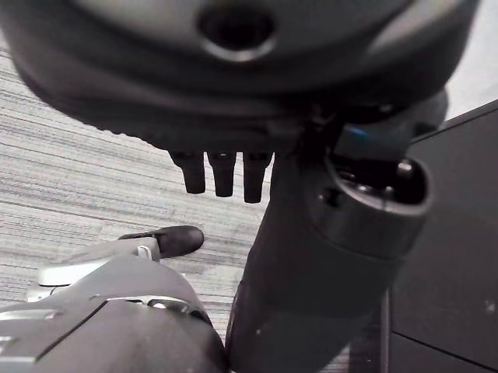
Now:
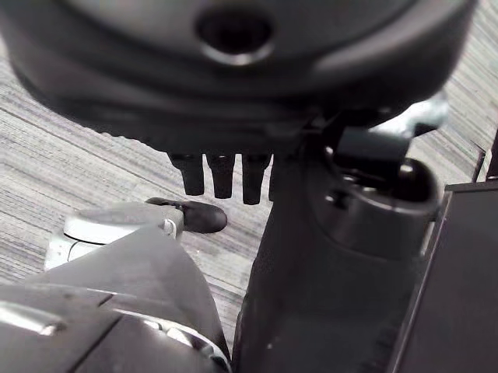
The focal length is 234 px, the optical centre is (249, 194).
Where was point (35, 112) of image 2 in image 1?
hidden
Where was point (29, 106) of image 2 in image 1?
hidden
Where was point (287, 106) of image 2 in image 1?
on the gripper
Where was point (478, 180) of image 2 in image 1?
out of view
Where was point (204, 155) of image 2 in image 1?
on the gripper
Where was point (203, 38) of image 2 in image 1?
on the gripper
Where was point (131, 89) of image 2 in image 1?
on the gripper
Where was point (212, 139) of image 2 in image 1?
on the gripper
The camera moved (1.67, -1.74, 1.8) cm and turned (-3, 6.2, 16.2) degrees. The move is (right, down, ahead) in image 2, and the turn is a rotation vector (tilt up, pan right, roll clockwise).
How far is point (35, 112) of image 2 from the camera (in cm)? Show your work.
Match in image 1: hidden, so can't triangulate
Depth ≈ 80.2 cm
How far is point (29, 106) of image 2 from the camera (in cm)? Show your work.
Match in image 1: hidden, so can't triangulate
Depth ≈ 80.7 cm
